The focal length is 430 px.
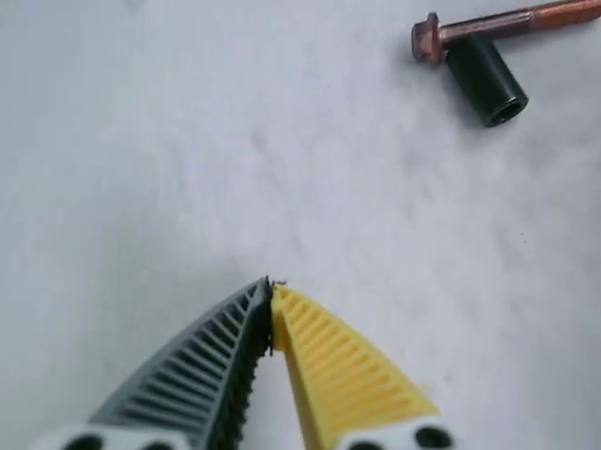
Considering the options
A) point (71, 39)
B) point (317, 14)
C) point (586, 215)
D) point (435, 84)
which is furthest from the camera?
point (71, 39)

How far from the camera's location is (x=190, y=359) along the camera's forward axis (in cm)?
9.5

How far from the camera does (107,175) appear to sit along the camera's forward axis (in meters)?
0.206

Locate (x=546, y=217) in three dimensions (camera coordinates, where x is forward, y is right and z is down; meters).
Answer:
(0.153, 0.088, -0.003)

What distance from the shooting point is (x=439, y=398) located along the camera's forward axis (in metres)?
0.148

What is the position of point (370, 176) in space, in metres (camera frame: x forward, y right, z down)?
(0.173, 0.028, -0.020)

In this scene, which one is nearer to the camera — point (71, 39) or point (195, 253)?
point (195, 253)

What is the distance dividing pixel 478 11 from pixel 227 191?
12.8cm

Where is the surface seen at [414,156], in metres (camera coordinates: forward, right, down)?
(0.170, 0.045, -0.027)

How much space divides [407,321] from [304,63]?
0.119 meters

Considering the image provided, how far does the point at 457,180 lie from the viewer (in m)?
0.164

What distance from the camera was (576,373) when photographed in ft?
0.460

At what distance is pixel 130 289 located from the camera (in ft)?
0.617

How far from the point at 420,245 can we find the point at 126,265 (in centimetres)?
12.6

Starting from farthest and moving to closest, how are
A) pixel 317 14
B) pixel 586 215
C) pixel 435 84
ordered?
1. pixel 317 14
2. pixel 435 84
3. pixel 586 215

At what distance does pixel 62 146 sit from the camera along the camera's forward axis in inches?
8.55

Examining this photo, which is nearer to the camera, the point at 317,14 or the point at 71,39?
the point at 317,14

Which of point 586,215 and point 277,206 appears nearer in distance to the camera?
point 586,215

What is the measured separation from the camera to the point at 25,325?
0.646 feet

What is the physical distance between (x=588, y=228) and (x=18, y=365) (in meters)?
0.239

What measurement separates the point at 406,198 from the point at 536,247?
0.048 meters

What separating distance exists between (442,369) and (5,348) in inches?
7.52

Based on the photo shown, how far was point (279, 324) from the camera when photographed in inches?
4.53
